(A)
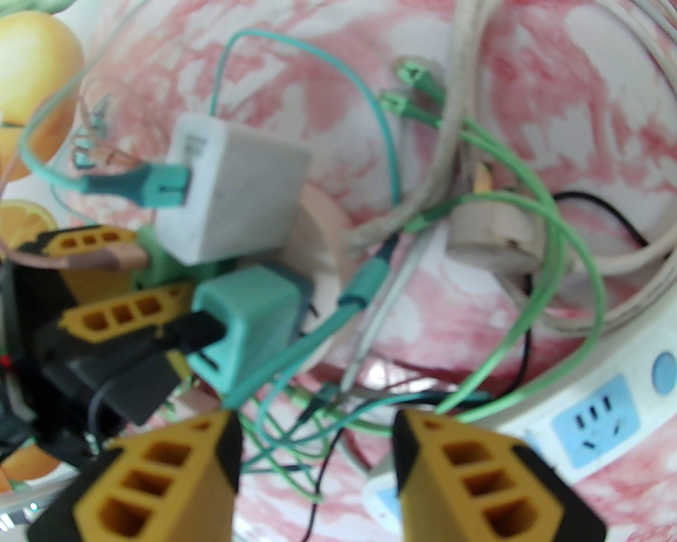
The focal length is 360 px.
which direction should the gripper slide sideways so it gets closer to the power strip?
Right.

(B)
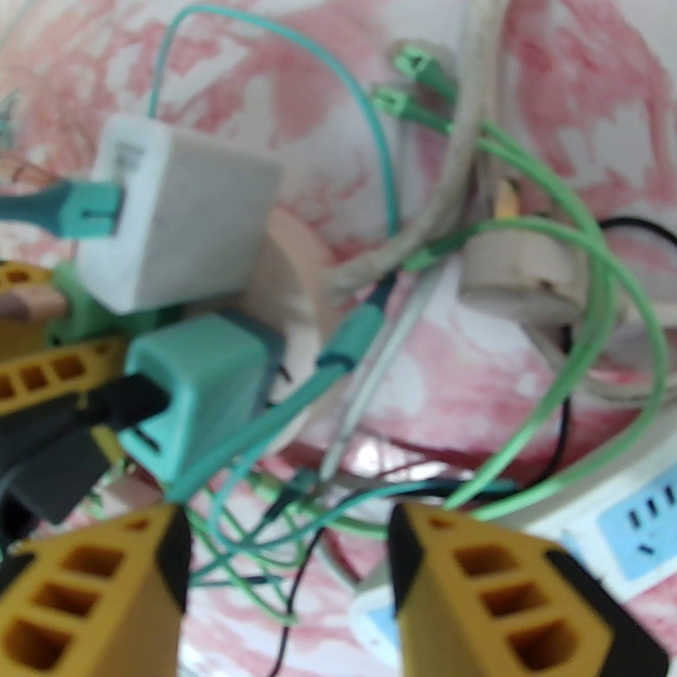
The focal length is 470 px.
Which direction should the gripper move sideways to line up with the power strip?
Right.

